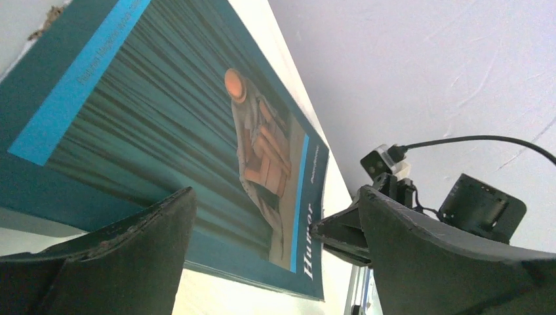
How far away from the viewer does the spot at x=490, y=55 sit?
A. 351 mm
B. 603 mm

A

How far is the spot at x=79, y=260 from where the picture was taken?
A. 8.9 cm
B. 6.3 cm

B

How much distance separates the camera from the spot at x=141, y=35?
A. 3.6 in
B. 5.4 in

B

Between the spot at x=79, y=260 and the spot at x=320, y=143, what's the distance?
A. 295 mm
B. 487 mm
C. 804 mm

A

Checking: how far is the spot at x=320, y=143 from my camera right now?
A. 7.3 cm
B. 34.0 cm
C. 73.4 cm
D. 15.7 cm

B

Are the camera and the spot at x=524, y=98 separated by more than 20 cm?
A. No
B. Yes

B

